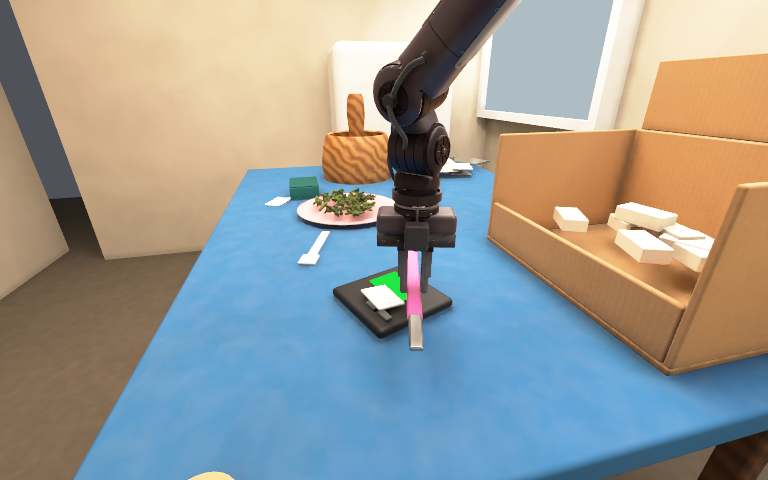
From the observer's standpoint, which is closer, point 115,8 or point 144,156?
point 115,8

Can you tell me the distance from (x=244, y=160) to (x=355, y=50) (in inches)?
42.16

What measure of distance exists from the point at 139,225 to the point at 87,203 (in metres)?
0.317

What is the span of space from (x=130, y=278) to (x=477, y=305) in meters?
2.389

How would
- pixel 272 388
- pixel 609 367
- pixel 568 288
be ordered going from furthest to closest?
1. pixel 568 288
2. pixel 609 367
3. pixel 272 388

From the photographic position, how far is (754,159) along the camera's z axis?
2.076 feet

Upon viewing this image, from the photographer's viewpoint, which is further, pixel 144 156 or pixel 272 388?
pixel 144 156

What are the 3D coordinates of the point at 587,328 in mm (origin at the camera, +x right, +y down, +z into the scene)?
(326, 142, 552)

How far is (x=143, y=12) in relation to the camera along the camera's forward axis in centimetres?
197.2

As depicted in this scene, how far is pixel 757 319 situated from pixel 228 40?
8.455 ft

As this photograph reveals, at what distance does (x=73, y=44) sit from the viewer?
6.410ft

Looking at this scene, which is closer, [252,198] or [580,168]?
[580,168]

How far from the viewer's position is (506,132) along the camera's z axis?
2.477 metres

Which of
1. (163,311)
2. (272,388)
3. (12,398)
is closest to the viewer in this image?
(272,388)

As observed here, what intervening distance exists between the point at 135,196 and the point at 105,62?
2.660 ft

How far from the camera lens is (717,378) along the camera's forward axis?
17.92 inches

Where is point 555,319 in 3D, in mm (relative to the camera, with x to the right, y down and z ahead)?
(286, 133, 574)

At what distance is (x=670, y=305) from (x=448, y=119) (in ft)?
6.461

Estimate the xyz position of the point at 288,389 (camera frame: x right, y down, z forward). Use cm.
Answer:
(-12.3, 19.3, 44.3)

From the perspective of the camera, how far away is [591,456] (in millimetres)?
361

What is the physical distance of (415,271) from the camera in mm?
597

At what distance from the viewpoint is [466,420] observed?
400 mm

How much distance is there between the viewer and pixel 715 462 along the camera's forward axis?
67.9cm
